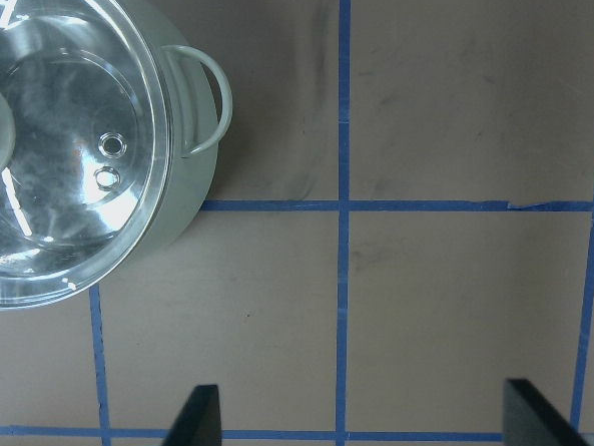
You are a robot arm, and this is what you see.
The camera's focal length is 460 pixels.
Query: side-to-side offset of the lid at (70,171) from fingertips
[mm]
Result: Left: 203 millimeters.
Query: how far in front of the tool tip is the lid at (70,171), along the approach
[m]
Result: 0.197 meters.
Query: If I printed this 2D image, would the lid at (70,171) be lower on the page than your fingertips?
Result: No.
